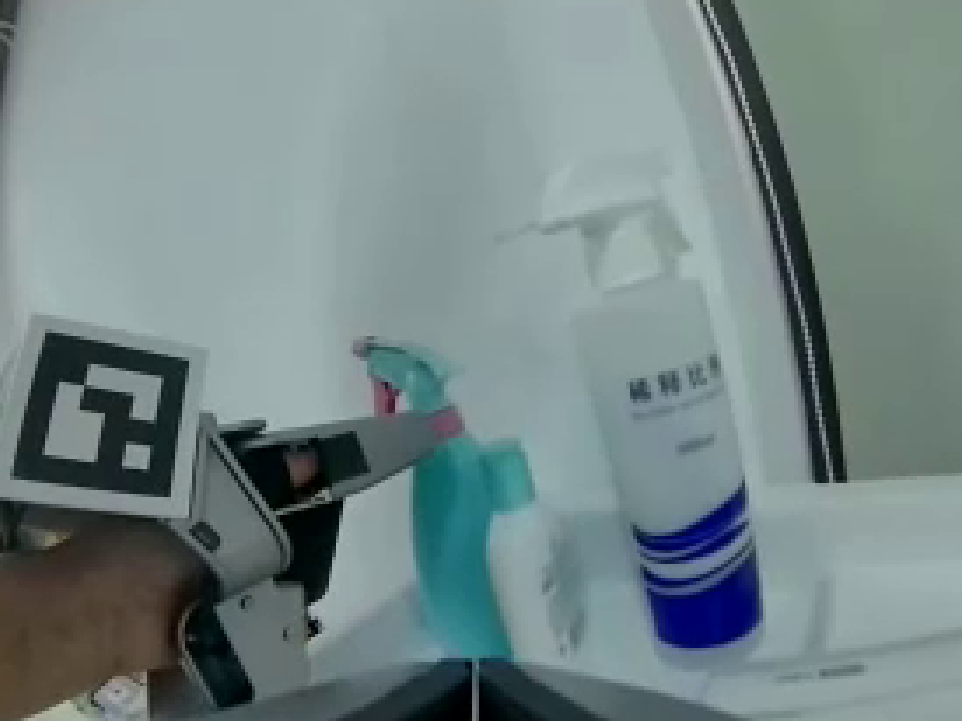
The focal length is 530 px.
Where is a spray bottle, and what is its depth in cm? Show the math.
Pixel: (645, 344)
Edges: (599, 422), (724, 387)
Apparent size = √((724 − 599)² + (422 − 387)²) = 130 px
Physical size ≈ 5.5 cm
Depth = focal length × physical size / apparent size = 530 × 5.5 / 130 = 22.4 cm
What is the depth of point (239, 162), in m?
0.551
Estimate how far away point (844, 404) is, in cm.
40.4
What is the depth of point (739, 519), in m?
0.219
